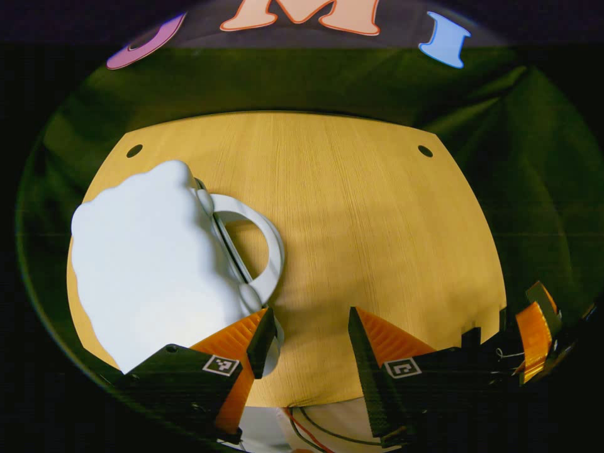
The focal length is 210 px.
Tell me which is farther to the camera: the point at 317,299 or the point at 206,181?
the point at 206,181

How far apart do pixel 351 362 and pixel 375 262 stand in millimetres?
209

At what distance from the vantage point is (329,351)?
26.2cm

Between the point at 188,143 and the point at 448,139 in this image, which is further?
the point at 448,139

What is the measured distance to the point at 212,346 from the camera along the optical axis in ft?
0.285

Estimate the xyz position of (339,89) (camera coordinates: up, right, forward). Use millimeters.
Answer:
(429, 93, 427)

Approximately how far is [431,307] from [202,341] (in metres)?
0.392

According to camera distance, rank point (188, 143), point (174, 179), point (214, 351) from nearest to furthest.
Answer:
point (214, 351) < point (174, 179) < point (188, 143)

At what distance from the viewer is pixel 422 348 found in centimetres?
7.5

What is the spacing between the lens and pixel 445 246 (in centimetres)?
36.7

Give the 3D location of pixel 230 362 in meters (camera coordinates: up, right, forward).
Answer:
(-0.071, -0.035, 0.069)

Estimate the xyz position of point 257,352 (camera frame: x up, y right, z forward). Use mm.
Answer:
(-81, -27, 92)

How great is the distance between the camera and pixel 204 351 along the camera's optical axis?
8.0 cm

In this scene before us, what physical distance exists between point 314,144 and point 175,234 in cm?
40.1

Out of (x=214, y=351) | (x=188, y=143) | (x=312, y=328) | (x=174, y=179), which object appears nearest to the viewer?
(x=214, y=351)

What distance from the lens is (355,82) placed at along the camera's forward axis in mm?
398

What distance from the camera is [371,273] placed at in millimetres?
329

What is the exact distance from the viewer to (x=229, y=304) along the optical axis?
0.150 metres

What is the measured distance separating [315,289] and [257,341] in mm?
218

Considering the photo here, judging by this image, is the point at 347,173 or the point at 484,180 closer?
the point at 347,173

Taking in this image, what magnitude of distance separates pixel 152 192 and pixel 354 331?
25.1 cm

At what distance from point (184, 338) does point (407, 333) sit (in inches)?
6.90

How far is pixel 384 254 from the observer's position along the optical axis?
1.139 feet
